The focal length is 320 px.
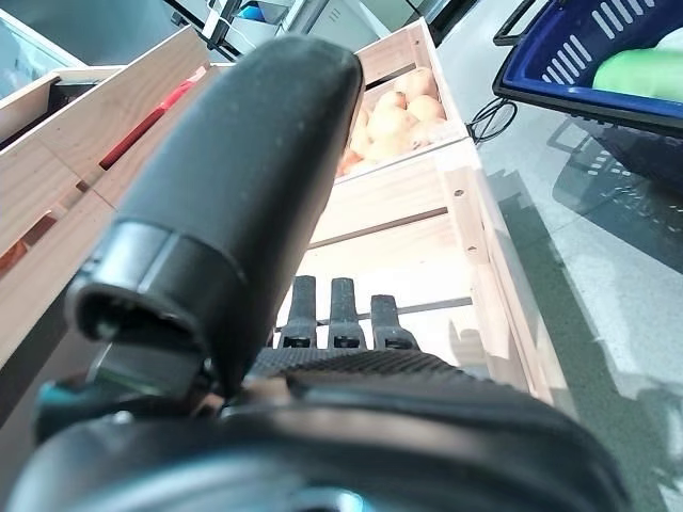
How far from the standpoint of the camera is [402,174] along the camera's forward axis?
0.288 meters

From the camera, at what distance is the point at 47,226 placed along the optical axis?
0.255 meters

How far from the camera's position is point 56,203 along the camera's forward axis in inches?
10.34

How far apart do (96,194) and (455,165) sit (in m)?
0.314

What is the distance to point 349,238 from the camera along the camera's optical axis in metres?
0.359

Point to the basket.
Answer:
[555,90]

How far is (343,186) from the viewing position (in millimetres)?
310

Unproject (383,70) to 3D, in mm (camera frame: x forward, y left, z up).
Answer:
(554, -118, 316)

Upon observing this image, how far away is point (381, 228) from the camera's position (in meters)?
0.343

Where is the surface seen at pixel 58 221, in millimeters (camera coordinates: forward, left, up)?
(262, 207, 28)

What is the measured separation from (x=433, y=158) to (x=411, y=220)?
0.072 meters

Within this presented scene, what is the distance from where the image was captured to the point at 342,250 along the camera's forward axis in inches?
14.57

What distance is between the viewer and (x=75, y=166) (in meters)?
0.281

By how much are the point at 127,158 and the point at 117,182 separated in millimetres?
31
